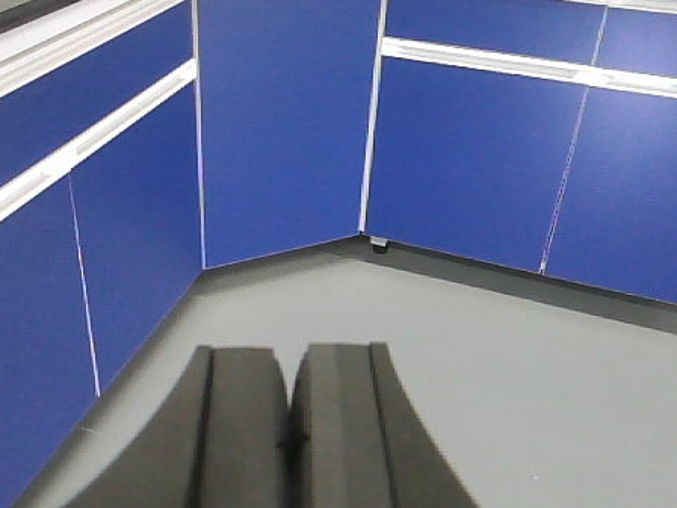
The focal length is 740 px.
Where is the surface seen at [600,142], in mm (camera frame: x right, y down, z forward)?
(498, -213, 1455)

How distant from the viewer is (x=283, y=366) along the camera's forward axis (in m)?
1.438

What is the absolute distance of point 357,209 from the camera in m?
1.682

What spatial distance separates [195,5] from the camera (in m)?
1.244

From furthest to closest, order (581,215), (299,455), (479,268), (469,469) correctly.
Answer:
(479,268) → (581,215) → (469,469) → (299,455)

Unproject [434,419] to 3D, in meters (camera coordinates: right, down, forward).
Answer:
(0.167, 0.290, 1.349)

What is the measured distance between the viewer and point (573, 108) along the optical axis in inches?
56.37

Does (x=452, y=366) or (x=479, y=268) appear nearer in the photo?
(x=452, y=366)

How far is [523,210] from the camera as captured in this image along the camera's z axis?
1579 mm

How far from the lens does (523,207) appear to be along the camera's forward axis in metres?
1.575

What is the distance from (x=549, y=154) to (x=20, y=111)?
101.5 cm

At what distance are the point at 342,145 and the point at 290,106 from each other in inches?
6.49

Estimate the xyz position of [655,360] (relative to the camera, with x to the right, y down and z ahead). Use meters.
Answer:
(0.624, 0.209, 1.549)

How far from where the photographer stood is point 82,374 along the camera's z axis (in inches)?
45.36

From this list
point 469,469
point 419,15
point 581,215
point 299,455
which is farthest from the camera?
point 581,215

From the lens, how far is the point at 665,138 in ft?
4.648

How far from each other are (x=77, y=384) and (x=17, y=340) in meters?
0.205

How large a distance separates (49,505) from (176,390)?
3.852ft

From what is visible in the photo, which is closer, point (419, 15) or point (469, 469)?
point (469, 469)

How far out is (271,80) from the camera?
139.3 cm

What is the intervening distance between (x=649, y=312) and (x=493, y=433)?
22.43 inches

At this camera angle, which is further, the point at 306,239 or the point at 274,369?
the point at 306,239

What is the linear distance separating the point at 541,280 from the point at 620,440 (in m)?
0.483
